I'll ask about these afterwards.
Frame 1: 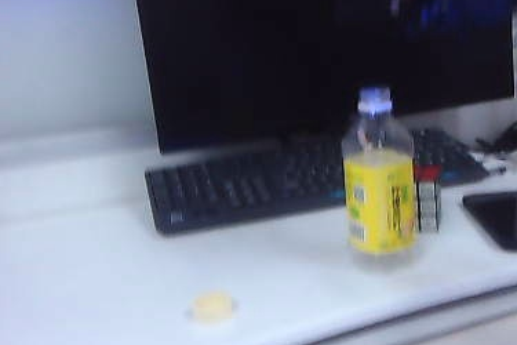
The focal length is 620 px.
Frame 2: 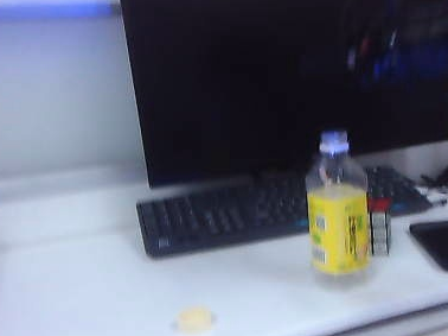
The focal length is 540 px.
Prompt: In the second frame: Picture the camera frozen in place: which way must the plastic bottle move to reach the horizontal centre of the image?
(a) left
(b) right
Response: a

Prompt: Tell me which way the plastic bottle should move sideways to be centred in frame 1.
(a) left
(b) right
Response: a

